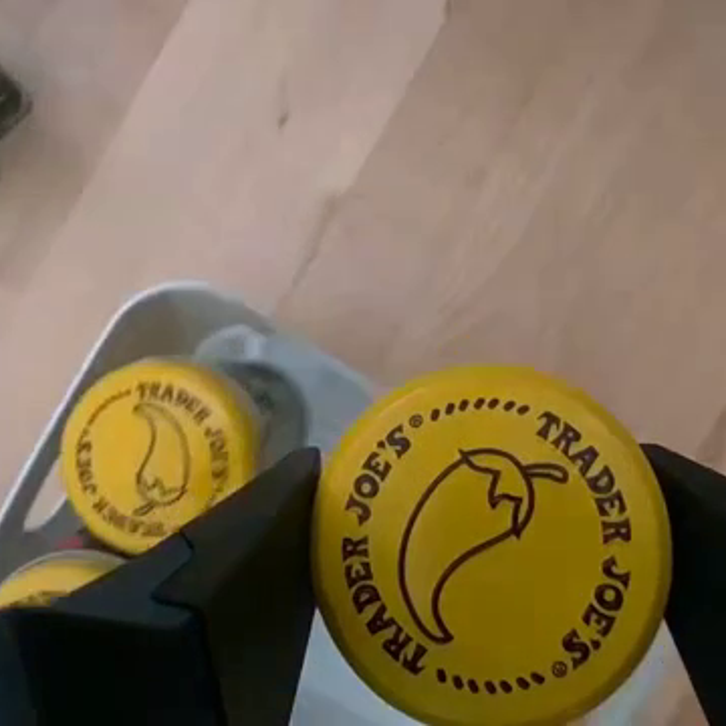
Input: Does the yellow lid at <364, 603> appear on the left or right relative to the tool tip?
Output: left
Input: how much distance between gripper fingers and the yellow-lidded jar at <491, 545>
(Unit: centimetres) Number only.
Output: 2.8
